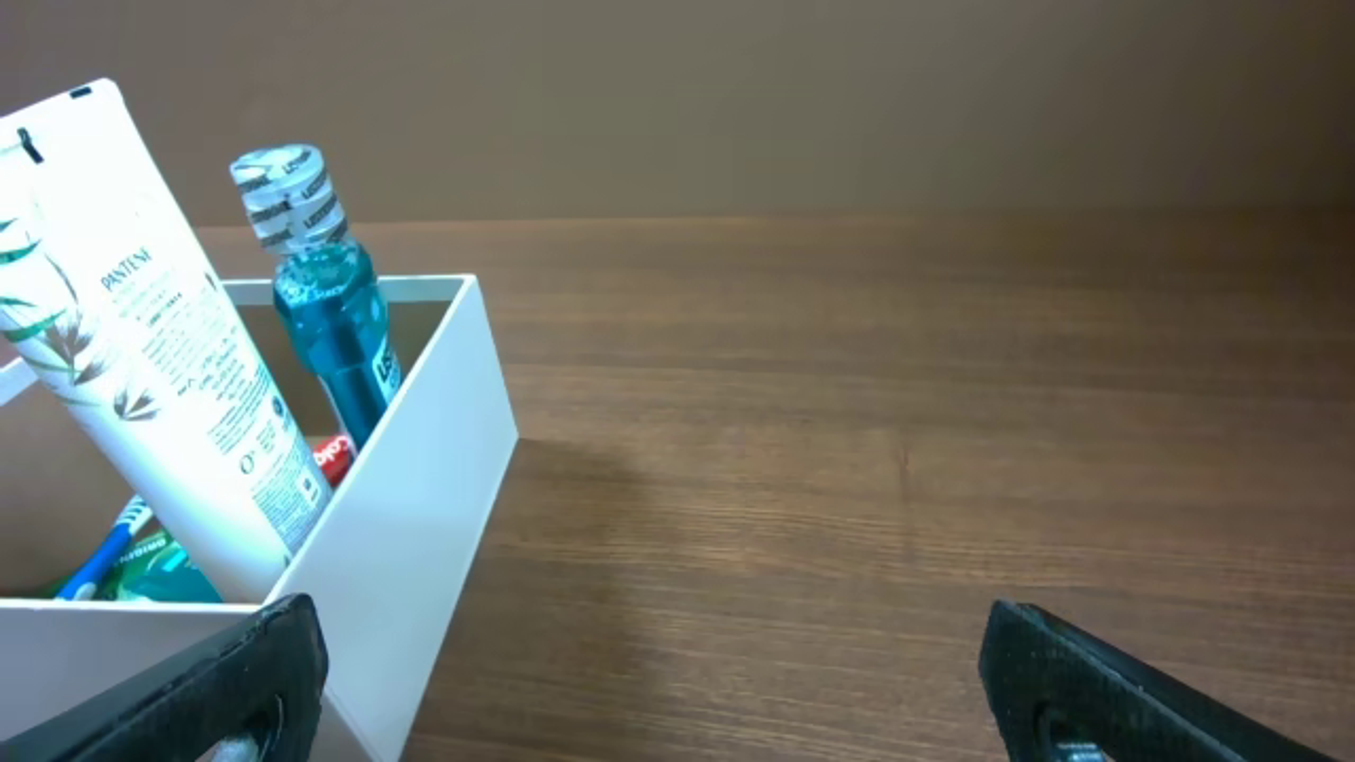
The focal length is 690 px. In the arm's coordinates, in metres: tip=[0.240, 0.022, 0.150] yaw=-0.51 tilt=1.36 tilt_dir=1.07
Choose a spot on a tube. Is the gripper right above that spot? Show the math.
Tube: pixel (159, 350)
Spot straight below the gripper: below the picture
Offset right in the picture ≈ -0.144 m
Offset up in the picture ≈ 0.102 m
Picture right, in the arm's axes = (cos(yaw), sin(yaw)) = (cos(-0.51), sin(-0.51)) = (0.873, -0.488)
Picture up, in the arm's axes = (-sin(yaw), cos(yaw)) = (0.488, 0.873)
Move = offset right · picture right + offset up · picture up = -0.144 · (0.873, -0.488) + 0.102 · (0.488, 0.873) = (-0.076, 0.159) m
New position = tip + move = (0.240, 0.022) + (-0.076, 0.159) = (0.164, 0.181) m
Distance to move = √((-0.076)² + 0.159²) = 0.176 m
Lined up (within 0.02 m)? 0.176 ≥ 0.02, so no
